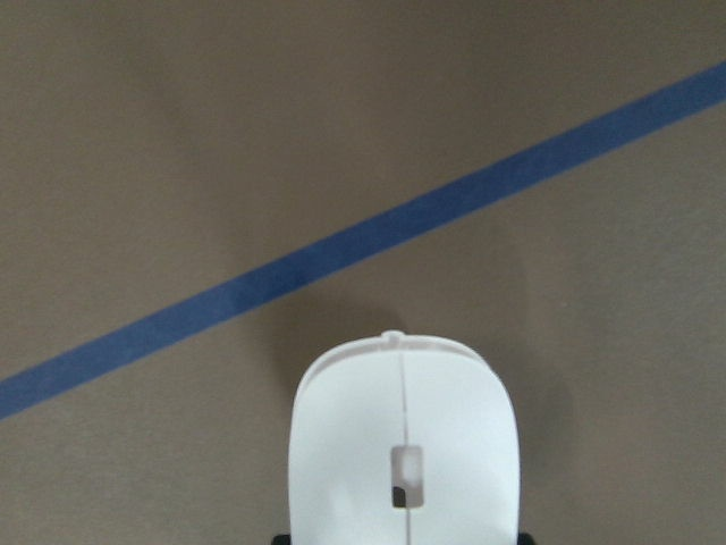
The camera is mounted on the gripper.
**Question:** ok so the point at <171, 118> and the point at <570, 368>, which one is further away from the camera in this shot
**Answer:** point at <570, 368>

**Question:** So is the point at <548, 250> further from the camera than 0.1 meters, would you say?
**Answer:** Yes.

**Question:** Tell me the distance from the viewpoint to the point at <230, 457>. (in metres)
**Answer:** 0.168

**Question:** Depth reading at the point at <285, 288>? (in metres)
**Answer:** 0.158

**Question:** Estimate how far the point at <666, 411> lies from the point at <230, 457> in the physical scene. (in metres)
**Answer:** 0.144

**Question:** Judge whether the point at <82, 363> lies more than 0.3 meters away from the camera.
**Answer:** No.

